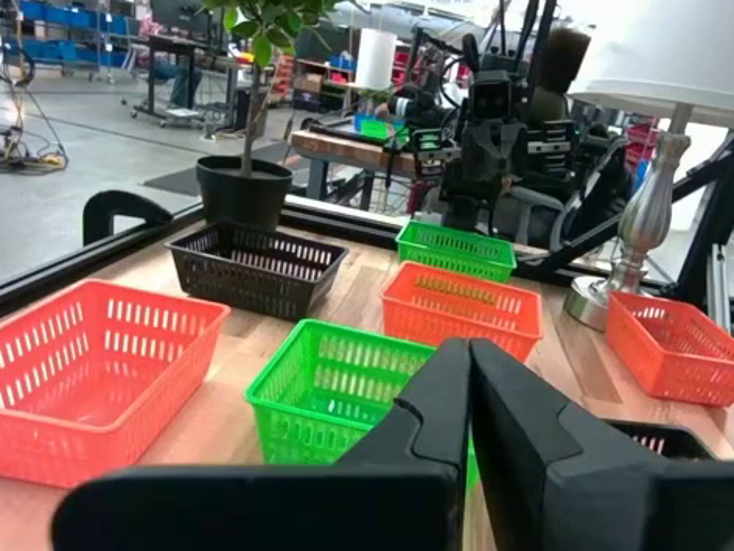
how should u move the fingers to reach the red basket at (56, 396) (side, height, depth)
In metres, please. left 0.265 metres, down 0.139 metres, forward 0.194 metres
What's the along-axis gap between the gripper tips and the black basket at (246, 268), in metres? 0.359 metres
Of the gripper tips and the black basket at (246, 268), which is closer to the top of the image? the black basket at (246, 268)
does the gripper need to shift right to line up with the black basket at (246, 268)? no
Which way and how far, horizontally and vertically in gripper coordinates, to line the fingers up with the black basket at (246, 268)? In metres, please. left 0.186 metres, down 0.104 metres
